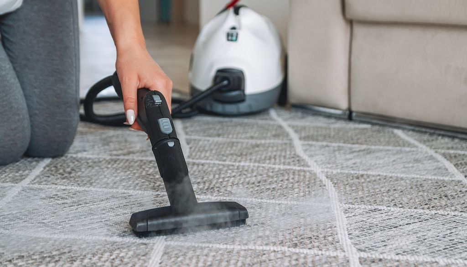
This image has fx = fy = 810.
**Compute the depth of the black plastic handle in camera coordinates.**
Approximately 1.30 metres.

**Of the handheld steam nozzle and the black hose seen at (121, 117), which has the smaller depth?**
The handheld steam nozzle.

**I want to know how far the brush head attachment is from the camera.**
Approximately 1.32 metres.

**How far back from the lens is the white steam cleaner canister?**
Approximately 2.21 metres.

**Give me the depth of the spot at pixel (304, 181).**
Approximately 1.62 metres.

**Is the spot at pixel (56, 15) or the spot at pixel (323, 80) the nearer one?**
The spot at pixel (56, 15).

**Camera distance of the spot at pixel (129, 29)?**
Approximately 1.46 metres.

